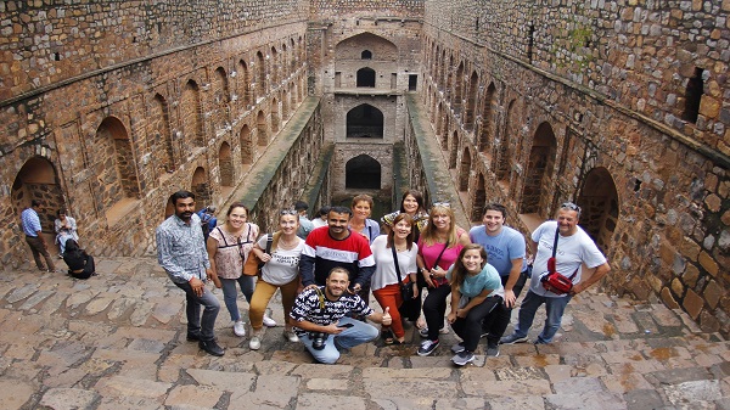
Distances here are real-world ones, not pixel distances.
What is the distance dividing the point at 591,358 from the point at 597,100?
3.62 meters

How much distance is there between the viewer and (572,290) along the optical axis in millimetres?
4660

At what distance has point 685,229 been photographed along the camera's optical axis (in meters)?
5.24

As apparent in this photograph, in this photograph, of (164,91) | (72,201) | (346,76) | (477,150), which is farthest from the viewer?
(346,76)

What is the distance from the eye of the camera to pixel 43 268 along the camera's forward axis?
7.23 metres

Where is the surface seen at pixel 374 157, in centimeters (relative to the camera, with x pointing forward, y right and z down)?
(2772, 46, -240)

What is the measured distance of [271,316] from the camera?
612 cm

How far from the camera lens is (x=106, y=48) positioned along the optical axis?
860cm

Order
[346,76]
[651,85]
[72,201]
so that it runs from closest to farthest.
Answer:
1. [651,85]
2. [72,201]
3. [346,76]

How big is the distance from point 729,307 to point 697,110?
188 cm

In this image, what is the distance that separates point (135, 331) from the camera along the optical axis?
545 cm

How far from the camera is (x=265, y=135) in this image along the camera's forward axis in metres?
18.8

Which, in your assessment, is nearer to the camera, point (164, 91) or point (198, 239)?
point (198, 239)

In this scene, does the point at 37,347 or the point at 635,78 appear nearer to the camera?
the point at 37,347

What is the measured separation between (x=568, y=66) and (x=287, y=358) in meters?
5.76

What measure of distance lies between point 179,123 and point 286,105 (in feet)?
36.3

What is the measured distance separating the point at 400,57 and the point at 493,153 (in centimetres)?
1601

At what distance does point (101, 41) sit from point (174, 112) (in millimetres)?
2677

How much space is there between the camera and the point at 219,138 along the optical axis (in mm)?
13844

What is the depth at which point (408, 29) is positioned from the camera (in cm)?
2606

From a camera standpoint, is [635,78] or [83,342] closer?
[83,342]

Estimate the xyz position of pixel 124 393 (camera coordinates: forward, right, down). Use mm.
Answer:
(3758, -1650, 1295)

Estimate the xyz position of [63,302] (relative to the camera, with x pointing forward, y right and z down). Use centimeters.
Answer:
(613, -337, 109)
